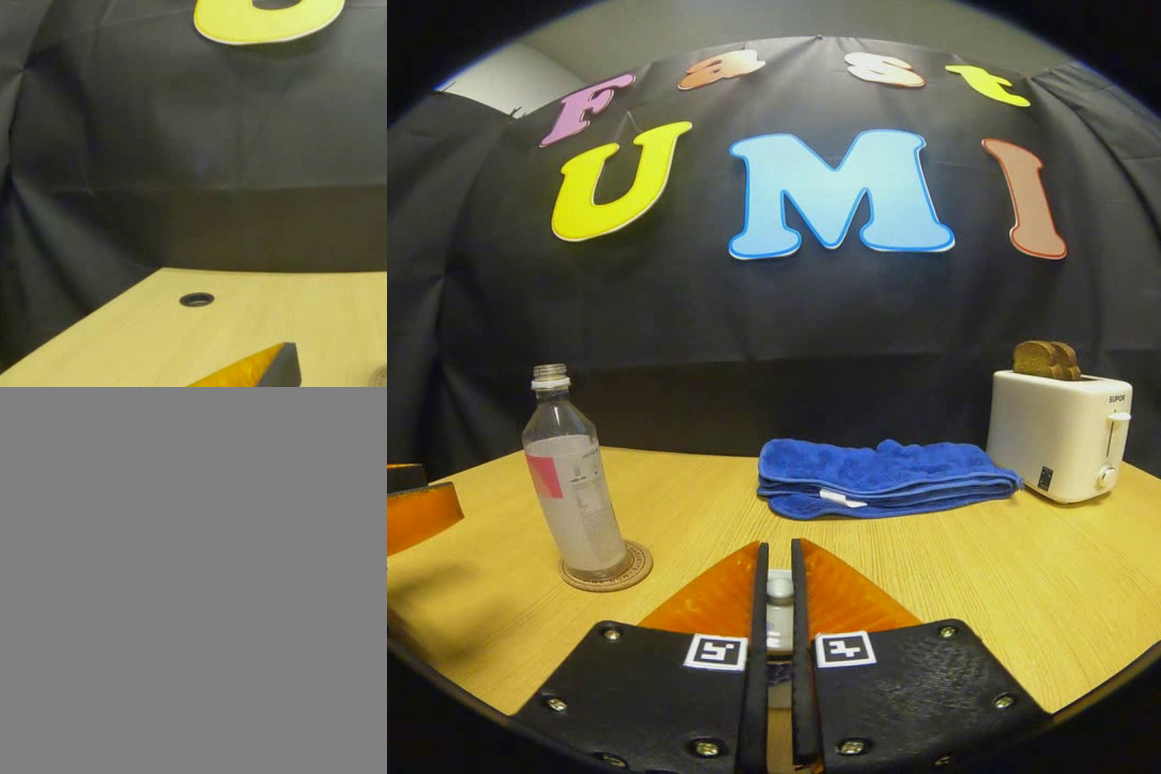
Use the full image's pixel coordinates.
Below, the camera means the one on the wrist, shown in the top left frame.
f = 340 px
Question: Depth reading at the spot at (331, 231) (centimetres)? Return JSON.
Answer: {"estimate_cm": 54.1}

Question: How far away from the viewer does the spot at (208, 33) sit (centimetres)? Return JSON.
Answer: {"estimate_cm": 62.4}

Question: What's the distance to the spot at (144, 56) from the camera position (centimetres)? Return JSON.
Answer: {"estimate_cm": 68.5}

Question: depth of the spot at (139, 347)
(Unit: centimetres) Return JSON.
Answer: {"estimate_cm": 38.5}

